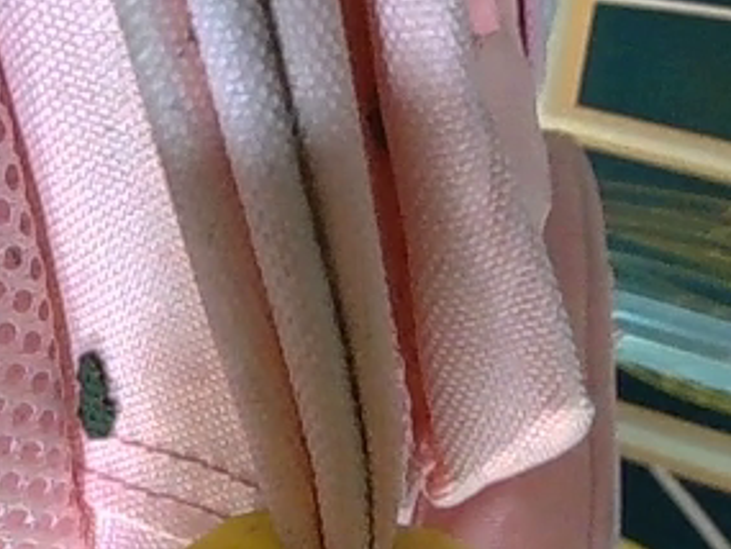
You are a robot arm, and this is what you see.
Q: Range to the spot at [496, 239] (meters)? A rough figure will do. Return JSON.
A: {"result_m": 0.09}
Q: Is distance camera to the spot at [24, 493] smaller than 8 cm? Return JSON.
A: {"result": false}
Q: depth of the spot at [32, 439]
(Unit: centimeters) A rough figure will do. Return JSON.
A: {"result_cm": 12}
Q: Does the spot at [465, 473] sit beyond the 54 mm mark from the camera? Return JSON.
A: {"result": true}
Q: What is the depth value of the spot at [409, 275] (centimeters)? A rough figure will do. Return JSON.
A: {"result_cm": 10}
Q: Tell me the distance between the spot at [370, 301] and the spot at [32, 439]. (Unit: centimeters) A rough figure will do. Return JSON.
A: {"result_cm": 5}
